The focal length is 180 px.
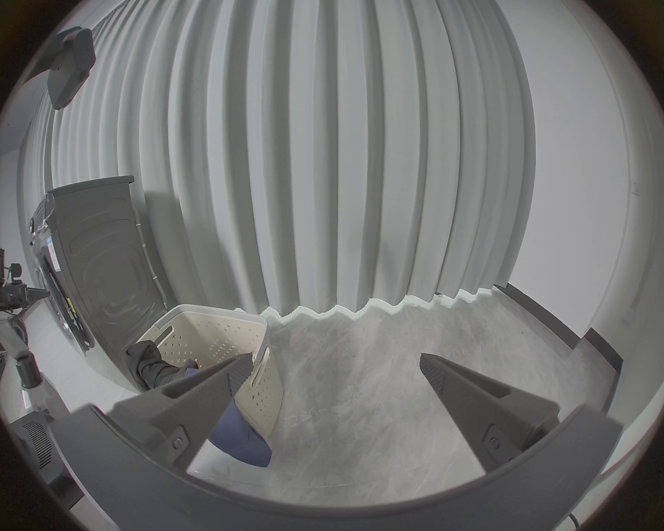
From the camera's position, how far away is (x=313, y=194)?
0.713 m

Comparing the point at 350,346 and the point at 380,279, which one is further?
the point at 380,279

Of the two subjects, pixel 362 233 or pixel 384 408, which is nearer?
pixel 384 408

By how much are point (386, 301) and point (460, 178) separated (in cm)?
79.5

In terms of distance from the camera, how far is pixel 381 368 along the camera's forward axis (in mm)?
668

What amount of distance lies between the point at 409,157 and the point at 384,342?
2.804 feet

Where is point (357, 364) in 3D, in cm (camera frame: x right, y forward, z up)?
(10.3, 69.1, -41.4)

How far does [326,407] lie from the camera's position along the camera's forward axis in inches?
20.68

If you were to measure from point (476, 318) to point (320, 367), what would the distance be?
3.100 feet

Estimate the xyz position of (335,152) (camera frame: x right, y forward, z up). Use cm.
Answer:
(1.3, 69.6, 48.5)

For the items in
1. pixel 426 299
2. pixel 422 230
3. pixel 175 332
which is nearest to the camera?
pixel 175 332

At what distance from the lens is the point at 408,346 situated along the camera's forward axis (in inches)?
30.07

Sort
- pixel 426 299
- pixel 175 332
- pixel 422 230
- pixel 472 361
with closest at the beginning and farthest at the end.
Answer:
pixel 175 332, pixel 472 361, pixel 422 230, pixel 426 299

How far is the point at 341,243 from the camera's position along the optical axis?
0.869 meters

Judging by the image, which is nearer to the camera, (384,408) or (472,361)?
(384,408)

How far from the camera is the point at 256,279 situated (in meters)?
0.881

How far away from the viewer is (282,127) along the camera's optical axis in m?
0.616

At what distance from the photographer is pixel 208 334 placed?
528mm

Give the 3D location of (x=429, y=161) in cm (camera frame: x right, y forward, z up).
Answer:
(46.7, 72.8, 49.7)

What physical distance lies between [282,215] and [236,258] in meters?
0.299

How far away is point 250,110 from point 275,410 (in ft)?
3.665

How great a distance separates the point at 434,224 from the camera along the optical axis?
2.762ft

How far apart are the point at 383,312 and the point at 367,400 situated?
1.752 ft
